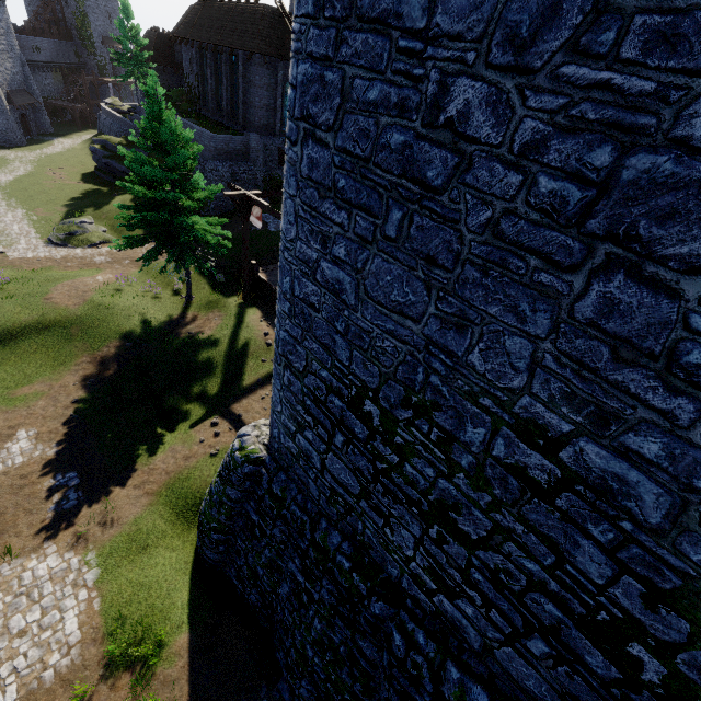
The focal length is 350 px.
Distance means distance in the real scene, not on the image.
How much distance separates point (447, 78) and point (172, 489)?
46.2ft

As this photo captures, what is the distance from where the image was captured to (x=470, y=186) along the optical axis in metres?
2.96

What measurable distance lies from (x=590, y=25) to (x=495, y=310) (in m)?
1.91

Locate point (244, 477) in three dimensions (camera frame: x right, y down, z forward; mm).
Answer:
(-2511, 3006, 8328)

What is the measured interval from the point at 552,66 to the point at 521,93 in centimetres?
22

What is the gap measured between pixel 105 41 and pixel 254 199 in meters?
71.6

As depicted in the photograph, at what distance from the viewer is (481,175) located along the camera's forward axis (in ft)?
9.40

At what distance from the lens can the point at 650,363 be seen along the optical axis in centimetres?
244

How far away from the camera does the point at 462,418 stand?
12.4 ft

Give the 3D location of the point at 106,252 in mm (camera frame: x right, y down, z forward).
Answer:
(-18371, -7390, 26422)

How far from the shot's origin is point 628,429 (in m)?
2.67

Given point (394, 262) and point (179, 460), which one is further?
point (179, 460)

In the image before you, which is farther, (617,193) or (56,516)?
(56,516)

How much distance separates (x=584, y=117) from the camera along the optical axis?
2.29 metres

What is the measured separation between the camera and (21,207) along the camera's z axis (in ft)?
98.4

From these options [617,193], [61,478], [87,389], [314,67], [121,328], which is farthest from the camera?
[121,328]

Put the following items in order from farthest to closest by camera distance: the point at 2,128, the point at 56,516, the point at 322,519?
the point at 2,128, the point at 56,516, the point at 322,519

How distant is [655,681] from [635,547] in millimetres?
1405

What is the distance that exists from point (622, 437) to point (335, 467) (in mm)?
4407

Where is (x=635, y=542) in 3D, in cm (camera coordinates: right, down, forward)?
(235, 158, 288)

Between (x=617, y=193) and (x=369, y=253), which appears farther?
(x=369, y=253)

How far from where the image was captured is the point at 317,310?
5.11 meters

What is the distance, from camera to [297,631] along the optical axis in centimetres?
786
